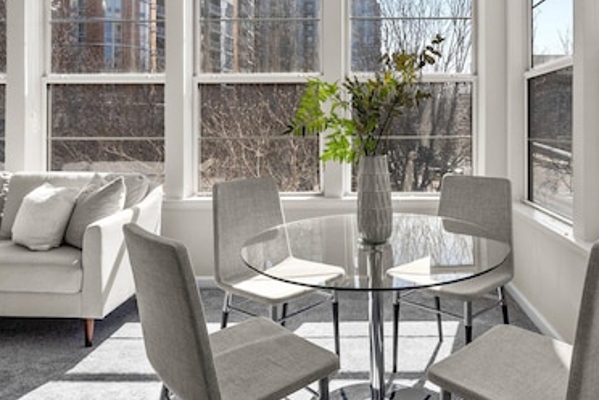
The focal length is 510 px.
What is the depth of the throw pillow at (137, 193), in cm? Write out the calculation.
Edge pixels: (130, 174), (130, 208)
Actual size ≈ 22.1 cm
Size in pixels = 208 - 174 = 34 px
Depth = focal length × actual size / size in pixels = 510 × 22.1 / 34 = 331.5 cm
